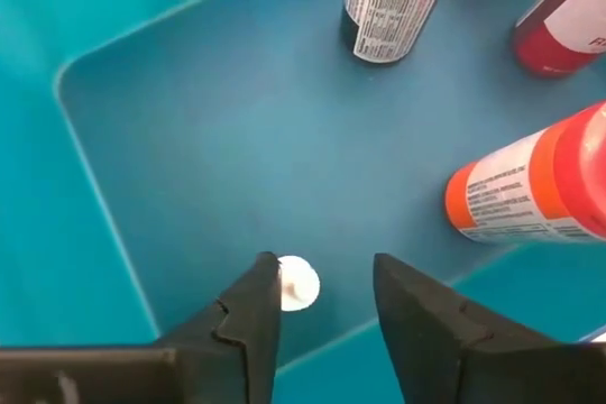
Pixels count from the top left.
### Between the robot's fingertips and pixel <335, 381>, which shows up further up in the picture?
The robot's fingertips

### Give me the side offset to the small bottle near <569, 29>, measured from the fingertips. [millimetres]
Right 94 millimetres

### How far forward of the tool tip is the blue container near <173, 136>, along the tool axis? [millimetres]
69 millimetres

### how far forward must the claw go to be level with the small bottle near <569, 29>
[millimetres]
55 millimetres

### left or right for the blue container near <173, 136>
Left

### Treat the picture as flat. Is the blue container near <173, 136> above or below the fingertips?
Above

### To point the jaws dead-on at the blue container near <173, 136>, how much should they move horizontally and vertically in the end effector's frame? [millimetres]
Left 65 millimetres, up 27 millimetres

